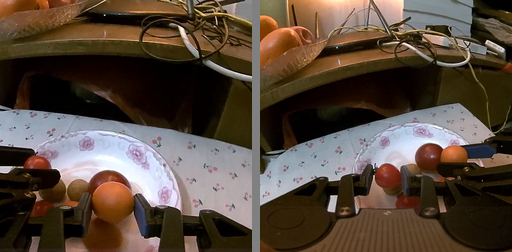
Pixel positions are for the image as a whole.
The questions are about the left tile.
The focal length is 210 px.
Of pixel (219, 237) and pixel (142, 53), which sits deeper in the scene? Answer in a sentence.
The farther one is pixel (142, 53).

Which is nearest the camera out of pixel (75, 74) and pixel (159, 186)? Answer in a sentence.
Pretty sure it's pixel (159, 186).

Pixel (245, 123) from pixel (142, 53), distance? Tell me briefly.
approx 170mm

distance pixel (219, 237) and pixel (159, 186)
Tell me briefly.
Roughly 139mm.

